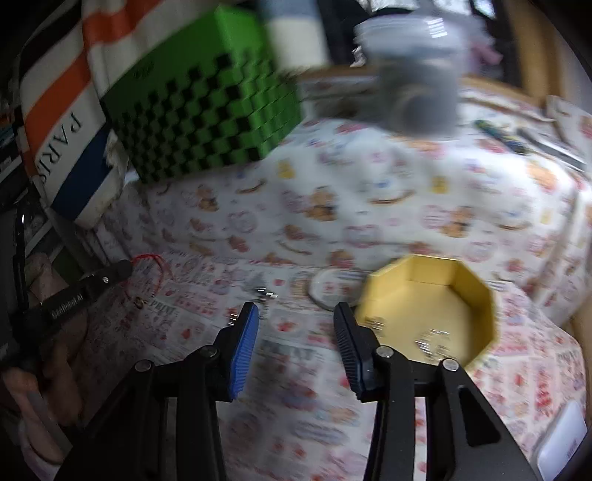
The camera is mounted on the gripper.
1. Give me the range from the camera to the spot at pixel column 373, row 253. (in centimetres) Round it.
23 centimetres.
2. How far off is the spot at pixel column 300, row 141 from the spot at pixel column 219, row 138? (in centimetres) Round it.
7 centimetres.
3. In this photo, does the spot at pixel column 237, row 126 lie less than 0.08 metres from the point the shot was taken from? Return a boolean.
False
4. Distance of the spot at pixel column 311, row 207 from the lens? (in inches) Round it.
8 inches.
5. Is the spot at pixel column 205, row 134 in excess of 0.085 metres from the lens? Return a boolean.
True
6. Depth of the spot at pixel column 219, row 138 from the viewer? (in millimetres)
160 millimetres.
